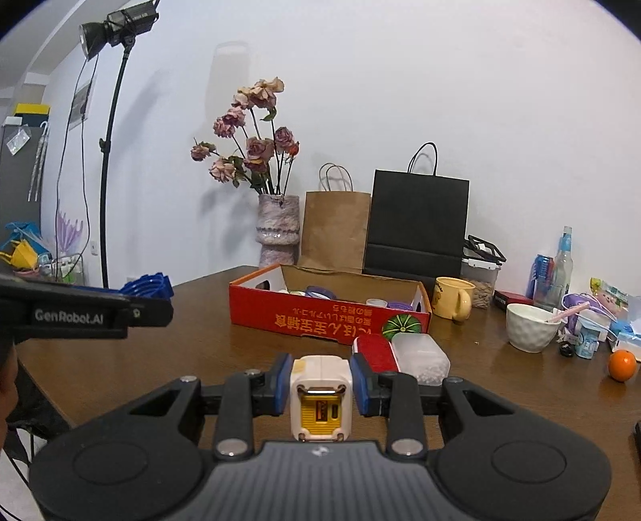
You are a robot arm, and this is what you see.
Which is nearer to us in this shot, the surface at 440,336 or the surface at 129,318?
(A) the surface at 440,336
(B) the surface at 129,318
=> (B) the surface at 129,318
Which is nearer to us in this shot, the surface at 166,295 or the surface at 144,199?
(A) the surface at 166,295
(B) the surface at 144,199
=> (A) the surface at 166,295
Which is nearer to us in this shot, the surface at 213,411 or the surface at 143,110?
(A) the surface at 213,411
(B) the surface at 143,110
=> (A) the surface at 213,411
